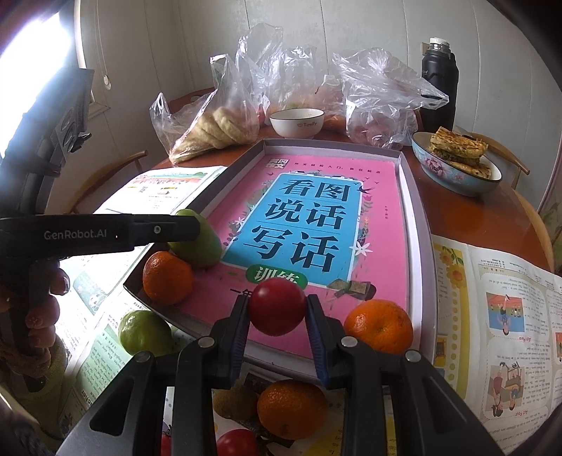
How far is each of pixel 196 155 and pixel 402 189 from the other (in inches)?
16.36

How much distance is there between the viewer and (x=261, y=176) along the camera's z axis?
0.29 meters

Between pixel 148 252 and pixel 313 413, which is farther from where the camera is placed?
pixel 148 252

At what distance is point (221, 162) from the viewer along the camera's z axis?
1.252 ft

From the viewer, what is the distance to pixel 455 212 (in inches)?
8.55

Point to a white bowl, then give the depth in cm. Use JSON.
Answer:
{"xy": [297, 122], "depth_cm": 35.4}

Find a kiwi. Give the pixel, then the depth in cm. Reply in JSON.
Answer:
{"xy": [236, 400], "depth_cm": 9.8}

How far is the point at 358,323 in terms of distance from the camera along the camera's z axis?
0.344 feet

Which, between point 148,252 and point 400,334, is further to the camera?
point 148,252

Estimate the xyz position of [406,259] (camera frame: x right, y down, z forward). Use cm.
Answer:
(11.3, 1.2, 16.7)

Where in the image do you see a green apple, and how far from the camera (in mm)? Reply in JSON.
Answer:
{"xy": [145, 333], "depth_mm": 117}

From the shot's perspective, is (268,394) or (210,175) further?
(210,175)

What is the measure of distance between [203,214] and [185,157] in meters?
0.28

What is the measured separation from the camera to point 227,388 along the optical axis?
6.6 cm

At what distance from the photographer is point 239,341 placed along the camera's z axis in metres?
0.09

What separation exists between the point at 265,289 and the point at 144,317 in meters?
0.09

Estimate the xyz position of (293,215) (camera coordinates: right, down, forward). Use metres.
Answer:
(0.015, -0.031, 0.223)

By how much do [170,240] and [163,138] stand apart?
413 millimetres

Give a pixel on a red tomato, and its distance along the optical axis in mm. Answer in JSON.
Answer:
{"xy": [278, 306], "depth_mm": 104}

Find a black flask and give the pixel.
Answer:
[439,84]

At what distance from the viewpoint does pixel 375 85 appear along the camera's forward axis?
0.28 metres

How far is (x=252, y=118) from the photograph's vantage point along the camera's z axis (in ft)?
1.32
